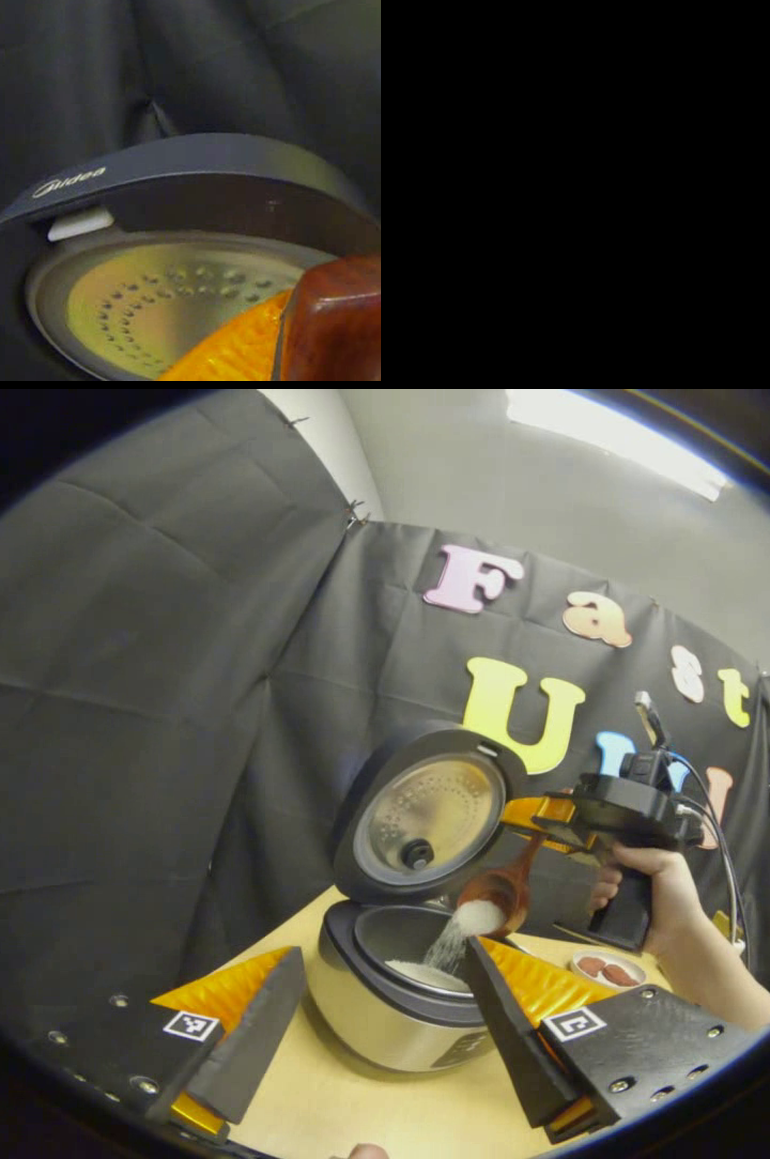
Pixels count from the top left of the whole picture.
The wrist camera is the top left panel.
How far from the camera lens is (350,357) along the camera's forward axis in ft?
0.23

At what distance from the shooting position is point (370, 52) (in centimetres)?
45.9

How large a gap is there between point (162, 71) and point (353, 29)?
0.39m

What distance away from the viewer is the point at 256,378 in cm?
9.5

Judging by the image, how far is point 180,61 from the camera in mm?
699

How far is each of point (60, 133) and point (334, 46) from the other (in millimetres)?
530

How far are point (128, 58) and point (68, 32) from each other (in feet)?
0.48

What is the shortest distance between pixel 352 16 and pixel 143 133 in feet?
1.55

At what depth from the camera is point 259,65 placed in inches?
23.26

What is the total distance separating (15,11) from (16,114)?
231mm

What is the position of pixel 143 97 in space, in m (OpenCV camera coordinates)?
(-0.101, -0.205, 0.785)

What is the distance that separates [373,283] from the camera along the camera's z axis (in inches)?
2.48

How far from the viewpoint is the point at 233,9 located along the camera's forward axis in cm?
58.6

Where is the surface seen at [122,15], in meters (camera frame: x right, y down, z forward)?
(-0.168, -0.396, 0.764)

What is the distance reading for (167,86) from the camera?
74.3 cm

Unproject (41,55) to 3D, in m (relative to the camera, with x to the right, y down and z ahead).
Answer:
(-0.313, -0.273, 0.716)

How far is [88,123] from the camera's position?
2.500 ft

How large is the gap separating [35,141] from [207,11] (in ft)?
1.36
